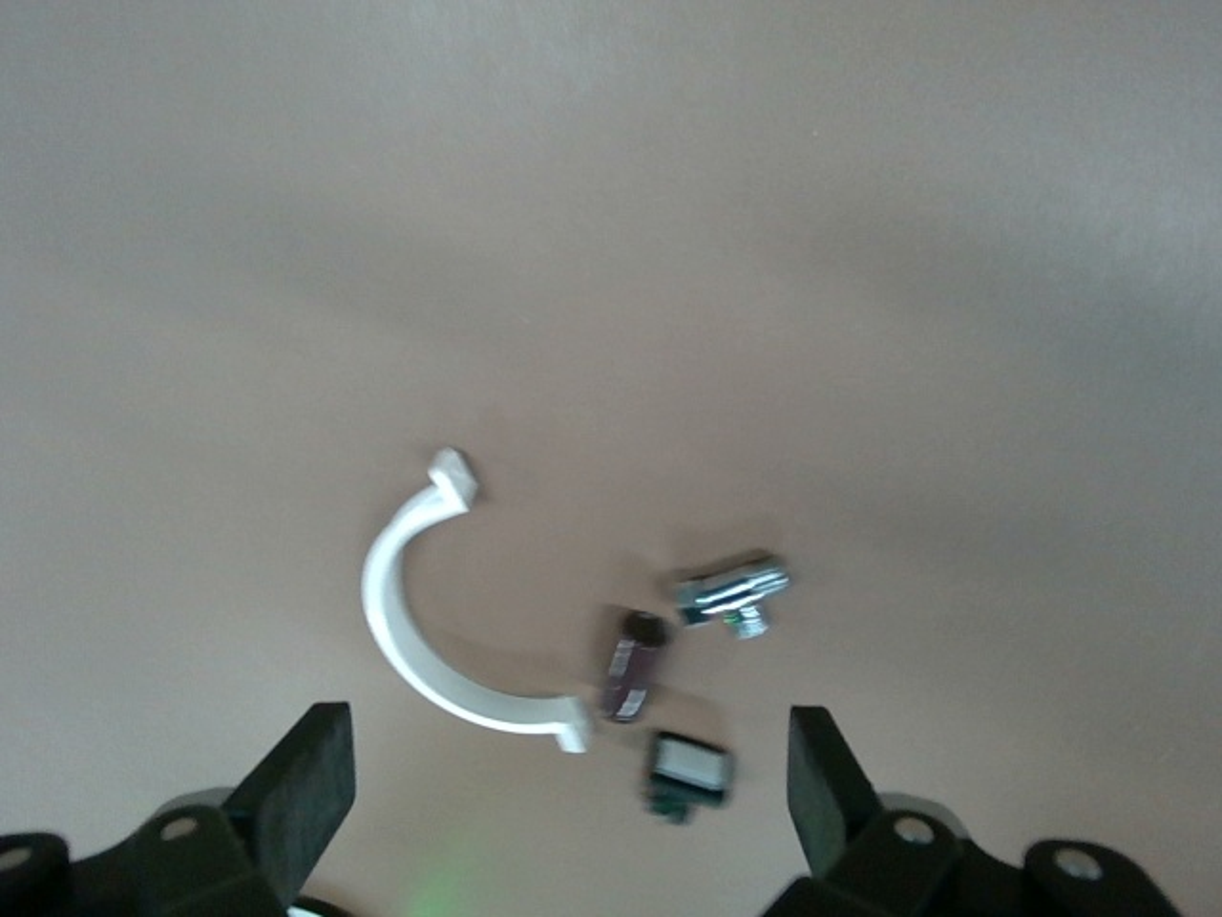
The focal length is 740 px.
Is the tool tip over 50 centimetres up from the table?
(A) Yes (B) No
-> (B)
